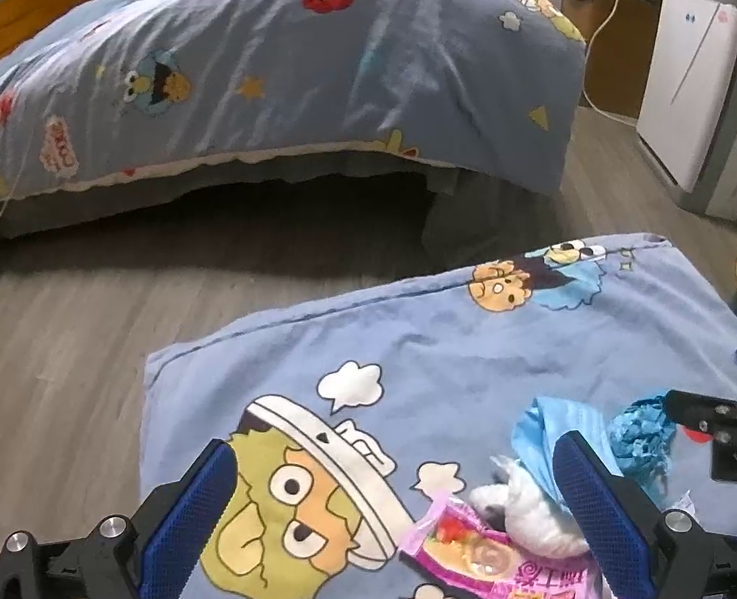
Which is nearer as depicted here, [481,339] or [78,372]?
[481,339]

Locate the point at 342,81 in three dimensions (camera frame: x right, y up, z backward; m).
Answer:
(-0.040, 0.302, -0.494)

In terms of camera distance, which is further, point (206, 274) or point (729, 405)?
point (206, 274)

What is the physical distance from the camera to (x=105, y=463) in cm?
47.0

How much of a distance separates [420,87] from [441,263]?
1.007 feet

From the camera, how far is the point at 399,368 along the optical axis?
276 millimetres

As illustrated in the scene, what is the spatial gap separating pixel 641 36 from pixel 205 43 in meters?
1.370

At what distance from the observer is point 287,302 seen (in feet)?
2.120

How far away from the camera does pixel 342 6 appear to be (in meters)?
0.436

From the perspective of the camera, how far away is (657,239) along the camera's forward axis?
34.5cm

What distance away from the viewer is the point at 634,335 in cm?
27.0

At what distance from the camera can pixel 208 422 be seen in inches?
10.14

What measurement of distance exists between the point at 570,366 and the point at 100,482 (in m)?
0.623

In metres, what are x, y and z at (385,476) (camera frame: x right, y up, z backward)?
(0.009, -0.108, -0.227)

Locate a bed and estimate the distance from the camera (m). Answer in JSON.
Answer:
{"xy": [267, 65], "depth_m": 0.495}

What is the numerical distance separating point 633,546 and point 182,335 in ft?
2.214

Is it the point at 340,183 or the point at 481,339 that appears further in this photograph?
the point at 340,183

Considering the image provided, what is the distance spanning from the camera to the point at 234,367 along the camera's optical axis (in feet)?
0.928

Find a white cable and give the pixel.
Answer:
(614,8)
